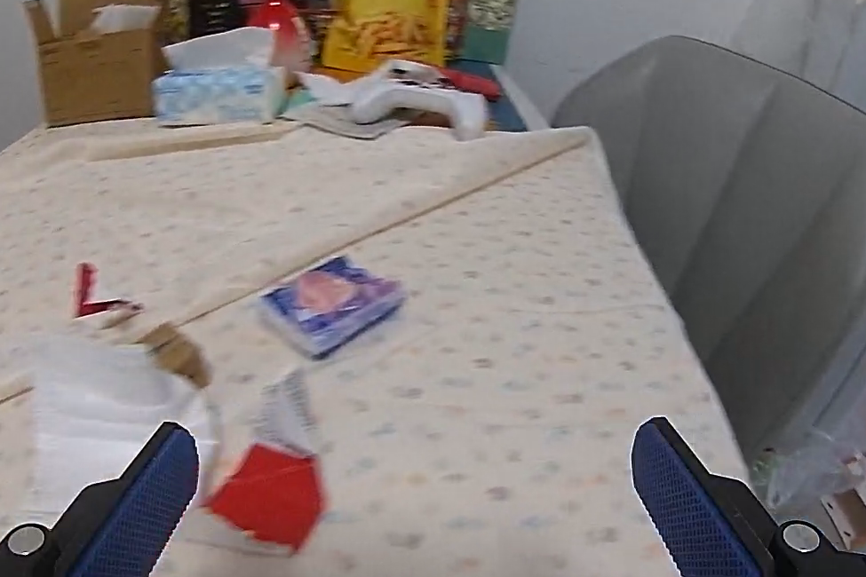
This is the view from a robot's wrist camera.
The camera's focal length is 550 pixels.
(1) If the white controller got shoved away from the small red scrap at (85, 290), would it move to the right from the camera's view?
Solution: yes
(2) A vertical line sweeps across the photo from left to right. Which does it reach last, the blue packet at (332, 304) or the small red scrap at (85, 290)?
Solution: the blue packet
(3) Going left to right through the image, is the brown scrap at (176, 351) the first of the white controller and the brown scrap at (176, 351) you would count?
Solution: yes
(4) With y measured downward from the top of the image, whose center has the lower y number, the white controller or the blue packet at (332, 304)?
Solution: the white controller
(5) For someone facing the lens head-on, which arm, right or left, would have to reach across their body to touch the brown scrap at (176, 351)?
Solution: left
